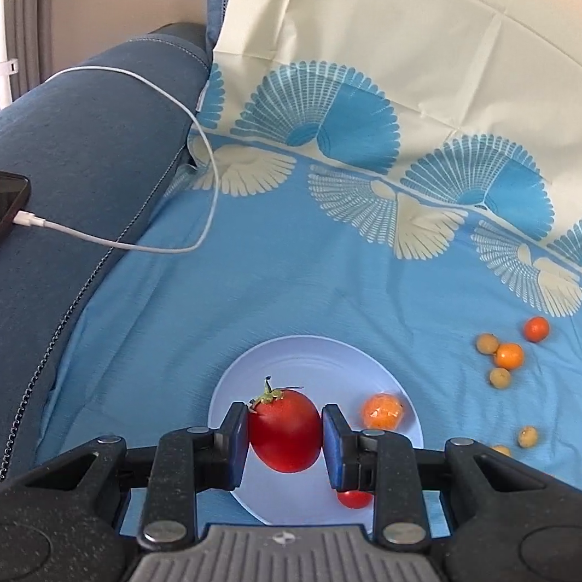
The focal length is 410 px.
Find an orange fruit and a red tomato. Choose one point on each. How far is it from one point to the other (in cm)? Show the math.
Orange fruit: pixel (384, 412), depth ≈ 34.6 cm
Red tomato: pixel (285, 431), depth ≈ 13.4 cm
Offset in the image plane ≈ 9.8 cm
Depth offset = 34.6 - 13.4 = 21.2 cm
Distance = √(offset in the image plane² + depth offset²) = √(9.8² + 21.2²) = 23.4 cm
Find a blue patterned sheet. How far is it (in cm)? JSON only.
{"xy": [299, 278], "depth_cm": 45.8}
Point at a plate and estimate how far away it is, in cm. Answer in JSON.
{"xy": [299, 351], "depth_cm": 38.4}
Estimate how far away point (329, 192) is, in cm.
58.0
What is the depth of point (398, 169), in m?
0.591
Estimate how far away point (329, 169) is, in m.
0.602
